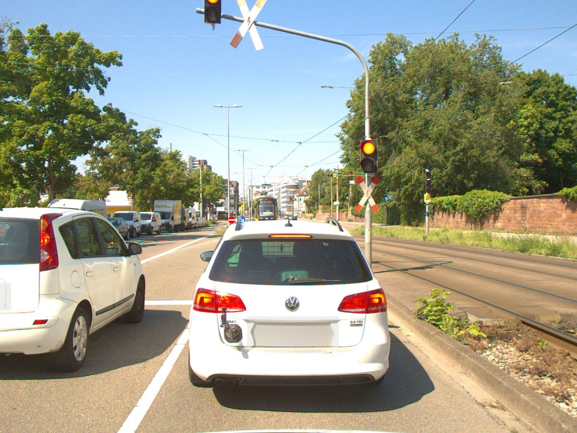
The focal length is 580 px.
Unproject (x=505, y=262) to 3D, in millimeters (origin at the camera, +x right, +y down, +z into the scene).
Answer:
(5981, 1216, 16207)

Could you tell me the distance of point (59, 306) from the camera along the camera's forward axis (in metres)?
5.28

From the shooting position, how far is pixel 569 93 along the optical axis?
79063 millimetres

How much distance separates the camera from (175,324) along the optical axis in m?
8.12

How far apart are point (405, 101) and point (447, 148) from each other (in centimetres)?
650

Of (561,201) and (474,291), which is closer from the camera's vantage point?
(474,291)

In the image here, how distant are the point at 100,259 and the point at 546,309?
6.17 m

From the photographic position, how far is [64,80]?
110 ft

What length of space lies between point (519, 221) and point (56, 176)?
27.7 meters

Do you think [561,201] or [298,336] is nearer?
[298,336]

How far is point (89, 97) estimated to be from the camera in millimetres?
32410

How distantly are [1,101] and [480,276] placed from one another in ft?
68.4

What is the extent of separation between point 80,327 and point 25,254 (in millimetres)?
853

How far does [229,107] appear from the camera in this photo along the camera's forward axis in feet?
160

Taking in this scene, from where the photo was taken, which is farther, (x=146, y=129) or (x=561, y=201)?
(x=146, y=129)

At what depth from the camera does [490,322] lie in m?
7.70

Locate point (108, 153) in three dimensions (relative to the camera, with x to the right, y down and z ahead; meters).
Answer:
(-14.33, -4.81, 46.04)

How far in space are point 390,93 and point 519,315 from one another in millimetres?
49360

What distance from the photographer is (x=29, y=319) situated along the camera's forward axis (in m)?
5.12

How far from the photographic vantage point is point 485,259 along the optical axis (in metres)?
17.1

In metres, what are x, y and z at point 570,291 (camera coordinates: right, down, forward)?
(4.84, 1.23, 10.09)

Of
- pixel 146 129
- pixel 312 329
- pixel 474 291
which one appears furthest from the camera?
pixel 146 129

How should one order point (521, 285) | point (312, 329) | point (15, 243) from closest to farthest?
point (312, 329) < point (15, 243) < point (521, 285)
